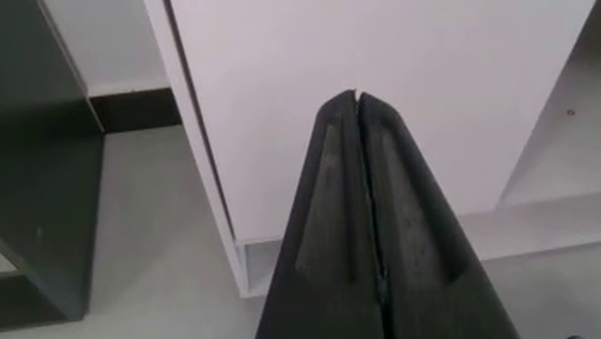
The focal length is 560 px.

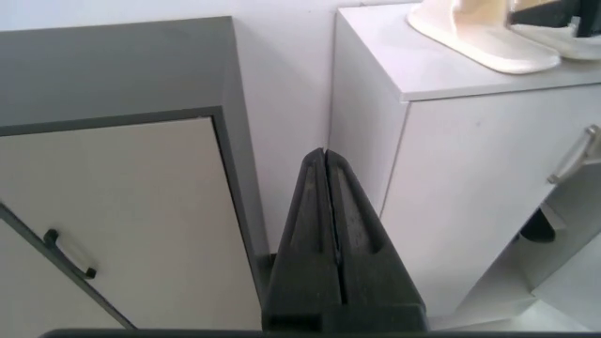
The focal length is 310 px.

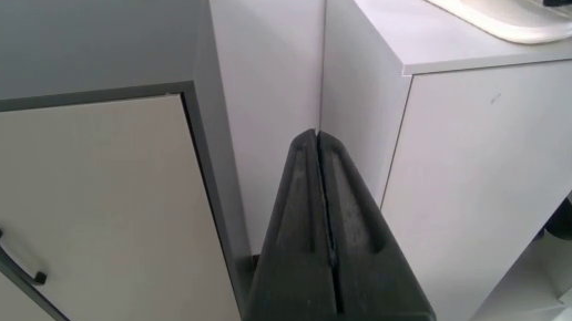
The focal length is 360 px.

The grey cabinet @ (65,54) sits 304mm from the camera.
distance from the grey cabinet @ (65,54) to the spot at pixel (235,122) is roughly 333mm
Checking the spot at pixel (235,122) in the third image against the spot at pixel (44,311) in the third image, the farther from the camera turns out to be the spot at pixel (235,122) in the third image.
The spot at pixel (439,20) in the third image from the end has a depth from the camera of 309mm.
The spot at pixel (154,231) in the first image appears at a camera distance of 660mm.
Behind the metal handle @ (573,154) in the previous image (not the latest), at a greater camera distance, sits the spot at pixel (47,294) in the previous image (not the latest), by 74mm.
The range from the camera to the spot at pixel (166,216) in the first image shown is 672mm.
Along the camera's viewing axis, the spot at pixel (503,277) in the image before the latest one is 759mm out.
